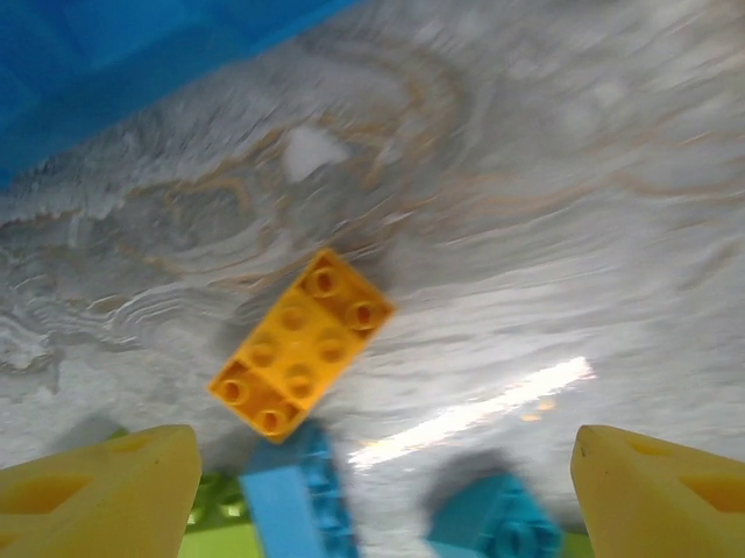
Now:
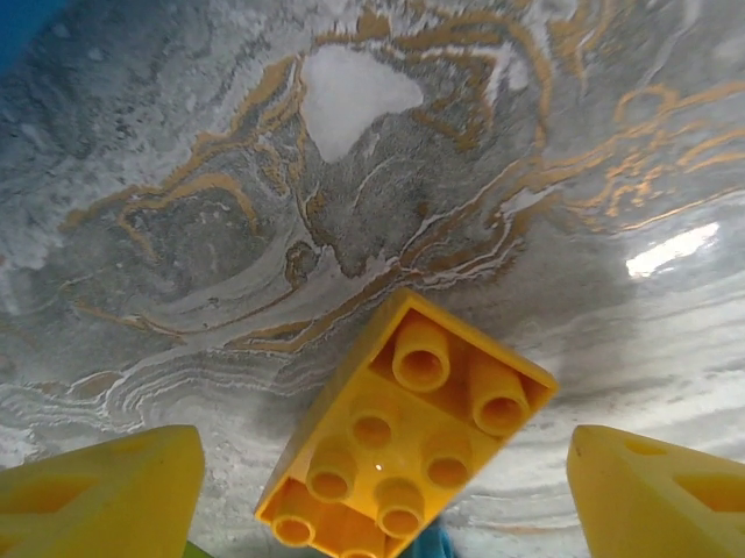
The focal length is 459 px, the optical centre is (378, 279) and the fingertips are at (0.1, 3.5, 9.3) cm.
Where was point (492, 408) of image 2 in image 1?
[360, 316]
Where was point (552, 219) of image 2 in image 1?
[407, 230]
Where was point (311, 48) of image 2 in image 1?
[295, 125]
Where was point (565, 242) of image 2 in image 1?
[413, 244]
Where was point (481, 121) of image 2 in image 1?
[374, 174]
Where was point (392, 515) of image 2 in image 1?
[295, 389]
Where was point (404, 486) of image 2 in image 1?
[305, 369]
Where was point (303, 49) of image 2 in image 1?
[291, 125]
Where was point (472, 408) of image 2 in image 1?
[348, 315]
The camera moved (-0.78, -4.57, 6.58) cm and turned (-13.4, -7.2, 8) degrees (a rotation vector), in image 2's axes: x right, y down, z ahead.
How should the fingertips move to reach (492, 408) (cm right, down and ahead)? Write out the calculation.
Match in image 1: (360, 316)
Lens distortion: small
Without the rotation = (360, 316) rotated by (13.4, 7.2, -8) degrees = (416, 206)
Parallax in y = 206 − 408 = -202 px
Pixels from centre = 206 − 279 = -73 px
Depth = (focal length × move down − pixels from centre × move ahead) ÷ parallax = (459 × (-4.57) − (-73) × 6.58) ÷ (-202) = (-2097.63 − (-480.34)) ÷ (-202) = -1617.29 ÷ (-202) = 8.0 cm
Right of the camera = (x − centre x) × depth ÷ focal length = (492 − 378) × 8.0 ÷ 459 = 2.0 cm
Down from the camera = (y − centre y) × depth ÷ focal length = (408 − 279) × 8.0 ÷ 459 = 2.2 cm
Offset = (right, down, depth) − fingertips = (2.0, 2.2, 8.0) − (0.1, 3.5, 9.3) = (1.9, -1.3, -1.3) cm
Between the fingers? maybe
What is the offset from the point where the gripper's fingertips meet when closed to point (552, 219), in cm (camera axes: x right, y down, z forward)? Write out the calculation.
Match in image 1: (407, 230)
Lens distortion: small
Without the rotation = (407, 230) rotated by (13.4, 7.2, -8) degrees = (454, 107)
Parallax in y = 107 − 219 = -112 px
Pixels from centre = 107 − 279 = -172 px
Depth = (focal length × move down − pixels from centre × move ahead) ÷ parallax = (459 × (-4.57) − (-172) × 6.58) ÷ (-112) = (-2097.63 − (-1131.76)) ÷ (-112) = -965.87 ÷ (-112) = 8.6 cm
Right of the camera = (x − centre x) × depth ÷ focal length = (552 − 378) × 8.6 ÷ 459 = 3.3 cm
Down from the camera = (y − centre y) × depth ÷ focal length = (219 − 279) × 8.6 ÷ 459 = -1.1 cm
Offset = (right, down, depth) − fingertips = (3.3, -1.1, 8.6) − (0.1, 3.5, 9.3) = (3.2, -4.6, -0.7) cm
Between the fingers? no
